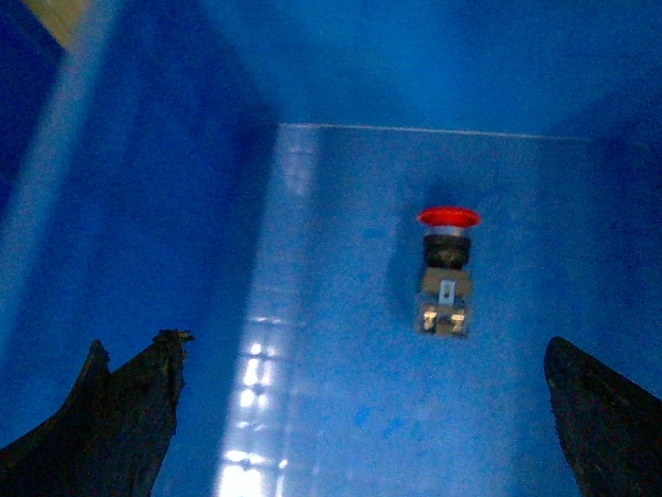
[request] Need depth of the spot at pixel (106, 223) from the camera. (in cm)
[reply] 19.0
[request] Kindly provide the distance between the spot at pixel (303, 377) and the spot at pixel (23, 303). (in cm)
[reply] 17.4
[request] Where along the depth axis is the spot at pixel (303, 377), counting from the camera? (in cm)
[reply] 27.9
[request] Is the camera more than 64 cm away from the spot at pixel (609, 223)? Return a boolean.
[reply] False
